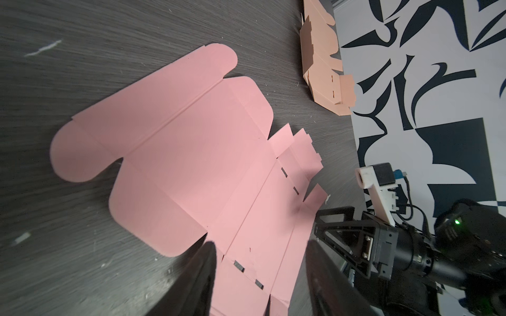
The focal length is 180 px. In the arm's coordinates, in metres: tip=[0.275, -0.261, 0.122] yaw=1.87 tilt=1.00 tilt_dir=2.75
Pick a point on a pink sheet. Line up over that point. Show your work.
Pink sheet: at (218, 181)
Where the gripper would land: (177, 228)
Error right in the picture ≈ 0.044 m
Error up in the picture ≈ 0.044 m
Picture right, in the arm's axes = (cos(yaw), sin(yaw)) = (cos(1.87), sin(1.87)) = (-0.295, 0.956)
Picture up, in the arm's axes = (-sin(yaw), cos(yaw)) = (-0.956, -0.295)
Move = error right × picture right + error up × picture up = 0.044 × (-0.295, 0.956) + 0.044 × (-0.956, -0.295) = (-0.055, 0.029) m
Target = tip + move = (0.275, -0.261) + (-0.055, 0.029) = (0.220, -0.232) m
Distance to move = √((-0.055)² + 0.029²) = 0.062 m
Lined up before moving (within 0.02 m)? 0.062 ≥ 0.02, so no
